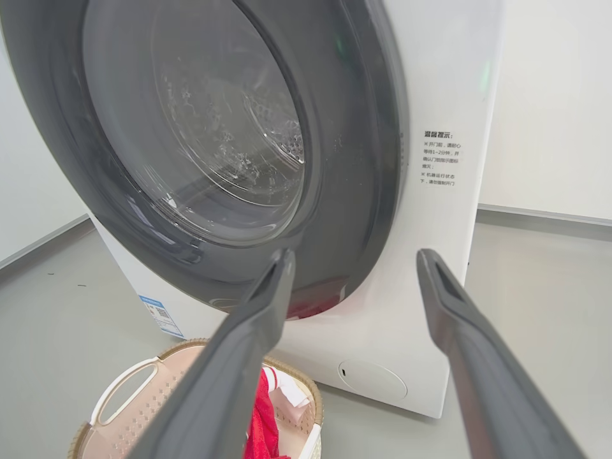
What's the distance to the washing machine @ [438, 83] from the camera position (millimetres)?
224 mm.
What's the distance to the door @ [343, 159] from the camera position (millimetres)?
267 mm.
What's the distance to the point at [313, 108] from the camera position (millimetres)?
261 mm.
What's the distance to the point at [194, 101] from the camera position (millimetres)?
374 mm.
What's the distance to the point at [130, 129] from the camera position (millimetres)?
427 mm.
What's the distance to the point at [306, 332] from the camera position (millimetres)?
437 mm.
